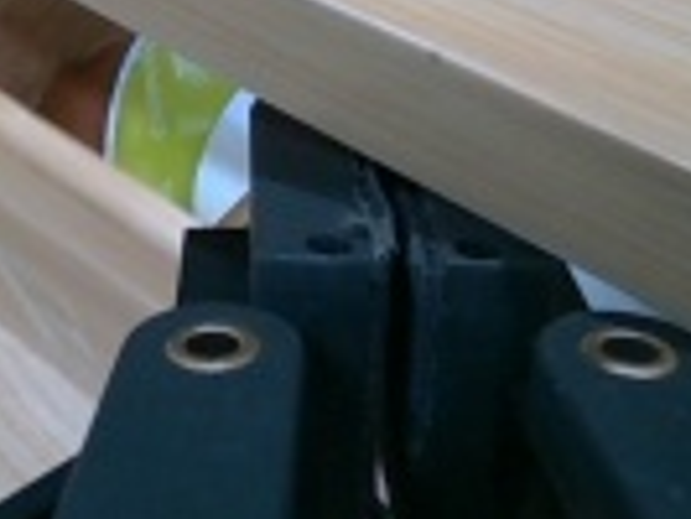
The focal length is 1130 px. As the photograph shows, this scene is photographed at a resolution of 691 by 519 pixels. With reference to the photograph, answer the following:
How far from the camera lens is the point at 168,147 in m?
0.17

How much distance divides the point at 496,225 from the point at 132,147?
0.09 meters

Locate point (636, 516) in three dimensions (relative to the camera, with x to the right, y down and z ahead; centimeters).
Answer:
(1.5, 1.3, 6.2)

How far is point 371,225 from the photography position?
83 mm

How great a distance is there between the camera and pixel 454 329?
81mm

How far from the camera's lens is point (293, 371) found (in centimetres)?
7.1

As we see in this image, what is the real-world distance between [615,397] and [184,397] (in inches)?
1.02

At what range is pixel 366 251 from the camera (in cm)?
8.0

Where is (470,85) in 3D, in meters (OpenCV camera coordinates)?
(0.008, -0.012, 0.077)

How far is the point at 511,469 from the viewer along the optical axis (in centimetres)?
8.3

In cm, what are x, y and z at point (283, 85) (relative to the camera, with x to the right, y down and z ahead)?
(-0.5, -1.4, 8.9)

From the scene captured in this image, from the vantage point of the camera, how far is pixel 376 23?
7.9cm

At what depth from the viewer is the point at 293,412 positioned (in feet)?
0.22

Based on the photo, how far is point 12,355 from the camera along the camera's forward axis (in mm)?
213

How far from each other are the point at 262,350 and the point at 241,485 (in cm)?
1.3
